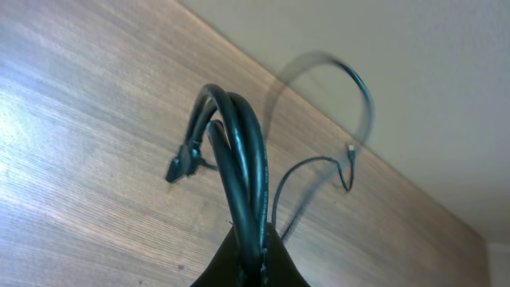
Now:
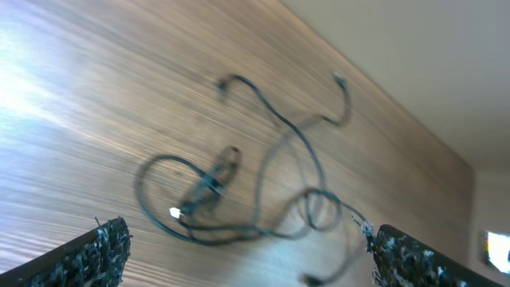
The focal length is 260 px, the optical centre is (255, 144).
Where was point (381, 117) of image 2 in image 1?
[386, 190]
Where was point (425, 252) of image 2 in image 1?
on the gripper
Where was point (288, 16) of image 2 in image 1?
[292, 96]
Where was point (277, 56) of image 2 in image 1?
[283, 134]
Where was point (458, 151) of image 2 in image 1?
[465, 221]
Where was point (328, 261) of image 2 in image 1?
out of view
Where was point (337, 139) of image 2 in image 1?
[344, 216]
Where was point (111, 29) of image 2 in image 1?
[123, 116]
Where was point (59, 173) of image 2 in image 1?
[48, 277]
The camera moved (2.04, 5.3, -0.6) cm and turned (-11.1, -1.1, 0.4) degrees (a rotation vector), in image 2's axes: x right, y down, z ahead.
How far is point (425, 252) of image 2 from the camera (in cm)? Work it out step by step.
Match in image 1: it moves with the camera, so can't triangulate
Depth by eye ≈ 7.1 cm
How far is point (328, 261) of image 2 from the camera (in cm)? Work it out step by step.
Match in image 1: out of view, so can't triangulate
Depth by eye ≈ 50.9 cm
